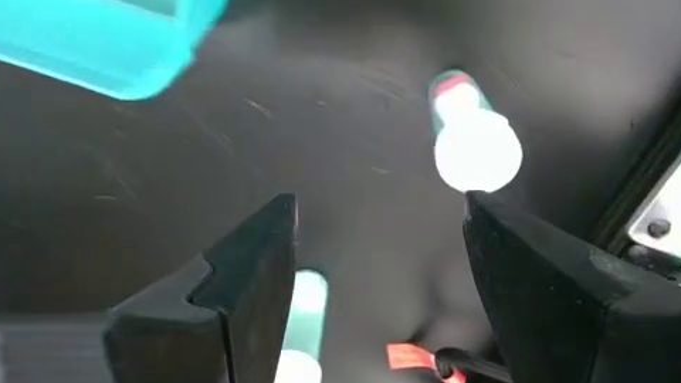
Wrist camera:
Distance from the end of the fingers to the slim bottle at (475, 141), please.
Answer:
approximately 5.3 cm
